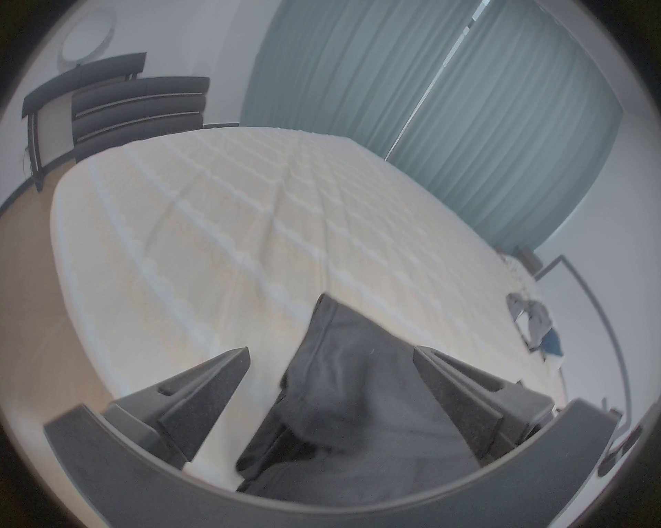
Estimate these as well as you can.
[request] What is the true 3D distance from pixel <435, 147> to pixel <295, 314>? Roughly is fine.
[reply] About 160cm
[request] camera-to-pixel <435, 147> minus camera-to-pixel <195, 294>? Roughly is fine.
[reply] About 99cm
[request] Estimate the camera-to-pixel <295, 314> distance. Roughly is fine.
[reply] About 16cm
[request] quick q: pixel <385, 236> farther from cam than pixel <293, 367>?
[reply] Yes
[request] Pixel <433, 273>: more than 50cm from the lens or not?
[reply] No
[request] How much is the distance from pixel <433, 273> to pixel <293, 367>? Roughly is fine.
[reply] About 32cm
